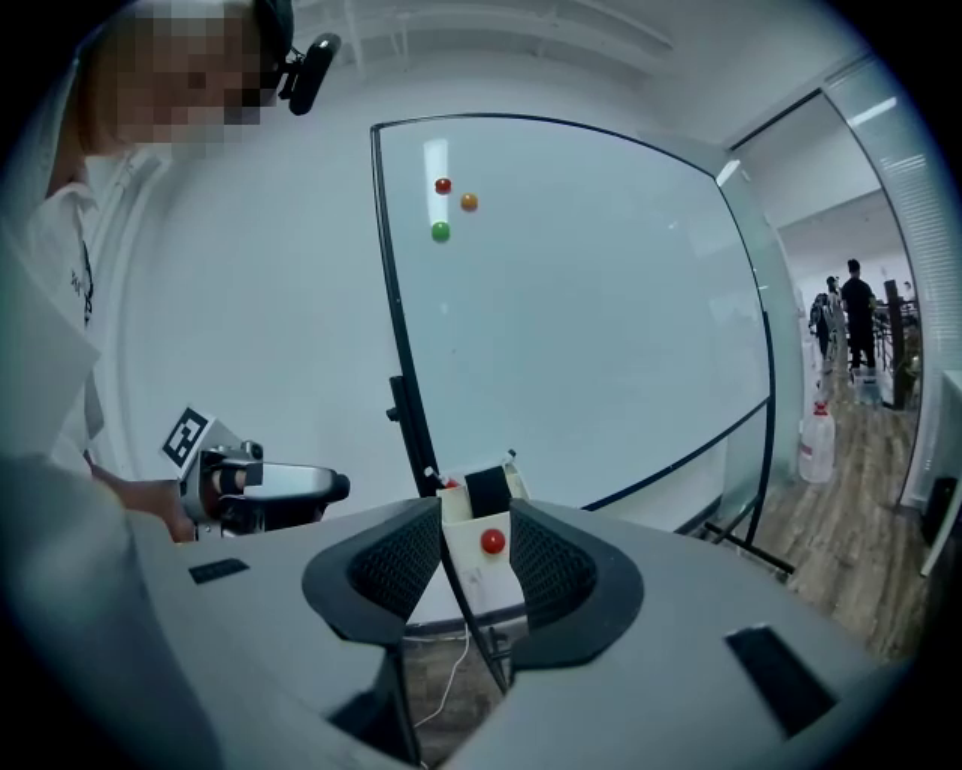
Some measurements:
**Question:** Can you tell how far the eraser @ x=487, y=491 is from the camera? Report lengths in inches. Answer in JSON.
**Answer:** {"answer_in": 10.8}

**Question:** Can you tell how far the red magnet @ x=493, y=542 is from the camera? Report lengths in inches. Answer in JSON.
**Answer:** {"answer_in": 9.5}

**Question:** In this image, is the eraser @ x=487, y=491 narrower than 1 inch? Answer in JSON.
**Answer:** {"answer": false}

